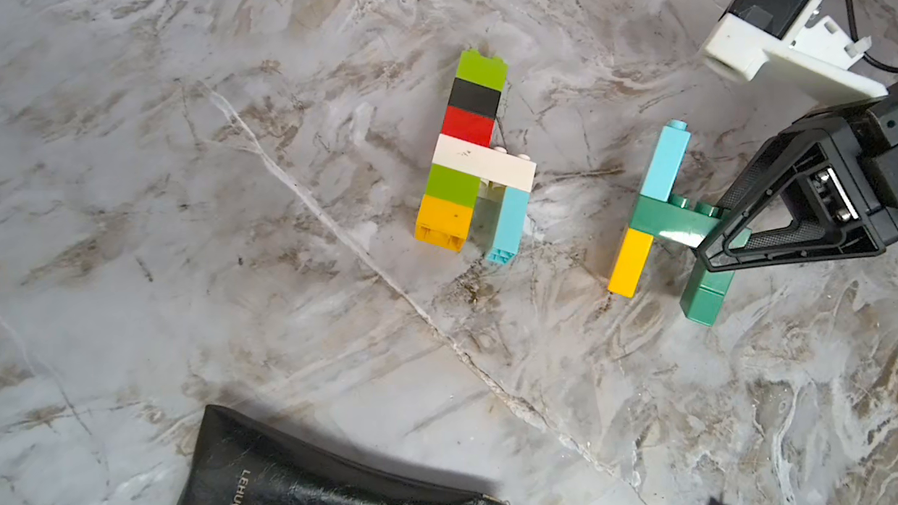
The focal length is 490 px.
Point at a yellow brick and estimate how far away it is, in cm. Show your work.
Position in the image: (635, 247)
Endpoints: (619, 294), (640, 232)
Apparent size = √((640 − 619)² + (294 − 232)²) = 65 px
Real size ≈ 3.9 cm
Depth = focal length × real size / apparent size = 490 × 3.9 / 65 = 29.4 cm
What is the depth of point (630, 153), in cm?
36.1
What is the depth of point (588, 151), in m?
0.357
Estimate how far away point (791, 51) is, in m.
0.252
